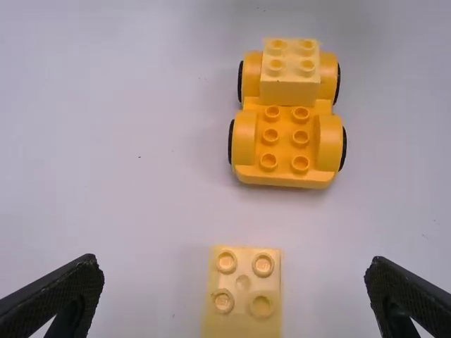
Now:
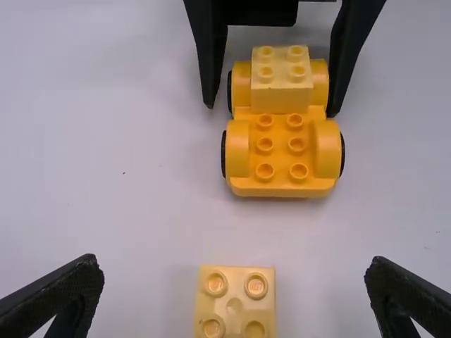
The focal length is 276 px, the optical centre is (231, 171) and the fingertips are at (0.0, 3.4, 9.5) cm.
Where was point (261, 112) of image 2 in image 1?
[268, 103]
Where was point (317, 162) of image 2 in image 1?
[318, 155]
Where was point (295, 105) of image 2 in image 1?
[302, 98]
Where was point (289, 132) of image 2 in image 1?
[295, 124]
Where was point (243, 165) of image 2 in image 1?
[248, 153]
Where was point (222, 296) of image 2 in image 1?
[232, 272]
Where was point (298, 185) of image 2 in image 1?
[299, 176]
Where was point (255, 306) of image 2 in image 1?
[262, 283]
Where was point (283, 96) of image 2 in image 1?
[291, 89]
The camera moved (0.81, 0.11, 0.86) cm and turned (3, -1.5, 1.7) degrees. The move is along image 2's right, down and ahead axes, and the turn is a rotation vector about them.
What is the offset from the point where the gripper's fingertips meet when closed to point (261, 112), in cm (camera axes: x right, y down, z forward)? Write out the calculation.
In image 1: (268, 103)
Lens distortion: small
With the camera's turn undone = (268, 103) rotated by (-3, 1.5, -1.7) degrees = (273, 117)
Shift in x = 273 - 261 = 12 px
Pixels from centre = 273 - 231 = 42 px
Depth = (focal length · move right - pixels from centre · move ahead) / shift = (276 · 0.81 - 42 · 0.86) / 12 = (223.56 - 36.12) / 12 = 187.44 / 12 = 15.6 cm
Right of the camera = (x - centre x) · depth / focal length = (261 - 231) · 15.6 / 276 = 1.7 cm
Down from the camera = (y - centre y) · depth / focal length = (112 - 171) · 15.6 / 276 = -3.3 cm
Offset = (right, down, depth) - fingertips = (1.7, -3.3, 15.6) - (0.0, 3.4, 9.5) = (1.7, -6.7, 6.1) cm
Would the fingertips close on that exact spot? no
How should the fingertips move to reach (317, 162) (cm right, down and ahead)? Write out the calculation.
In image 1: (318, 155)
Lens distortion: small
With the camera's turn undone = (318, 155) rotated by (-3, 1.5, -1.7) degrees = (326, 167)
Shift in x = 326 - 317 = 9 px, too small to triangulate
Depth by eye ≈ 12.8 cm
Right of the camera = (x - centre x) · depth / focal length = (317 - 231) · 12.8 / 276 = 4.0 cm
Down from the camera = (y - centre y) · depth / focal length = (162 - 171) · 12.8 / 276 = -0.4 cm
Offset = (right, down, depth) - fingertips = (4.0, -0.4, 12.8) - (0.0, 3.4, 9.5) = (4.0, -3.8, 3.3) cm
Would the fingertips close on that exact spot? no
